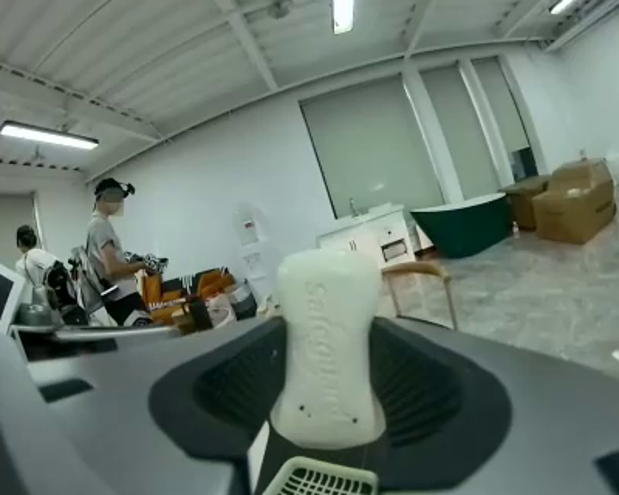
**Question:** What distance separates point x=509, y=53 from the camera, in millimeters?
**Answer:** Approximately 1998 millimeters.

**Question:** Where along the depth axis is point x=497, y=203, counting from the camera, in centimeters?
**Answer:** Approximately 204.4 centimeters.

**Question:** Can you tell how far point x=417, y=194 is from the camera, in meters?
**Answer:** Approximately 2.779 meters.

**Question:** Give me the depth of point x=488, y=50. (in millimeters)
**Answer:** Approximately 2066 millimeters.

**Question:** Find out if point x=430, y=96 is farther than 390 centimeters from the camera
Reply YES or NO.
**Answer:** NO.

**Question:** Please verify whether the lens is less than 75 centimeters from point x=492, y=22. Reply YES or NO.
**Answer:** NO.

